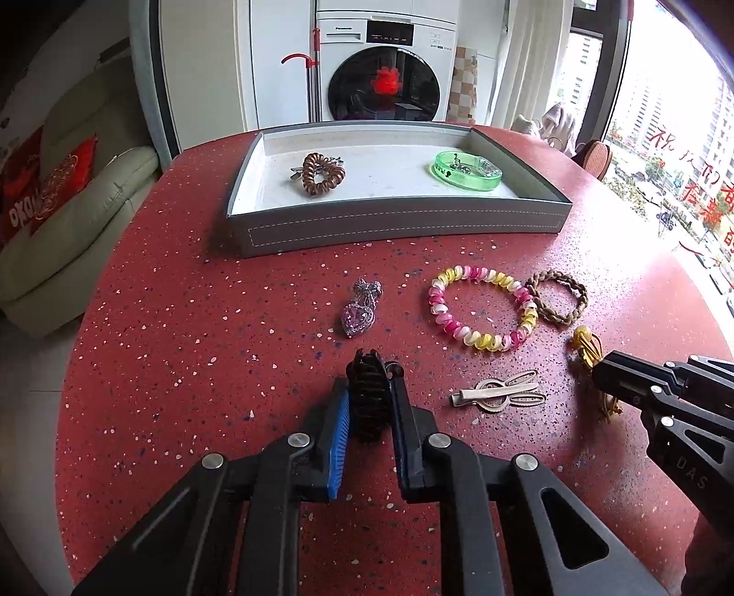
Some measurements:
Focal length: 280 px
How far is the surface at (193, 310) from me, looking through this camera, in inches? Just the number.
6.2
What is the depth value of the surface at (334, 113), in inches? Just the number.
39.0
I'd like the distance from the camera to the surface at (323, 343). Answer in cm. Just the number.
14.7
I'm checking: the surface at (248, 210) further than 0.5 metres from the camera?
no
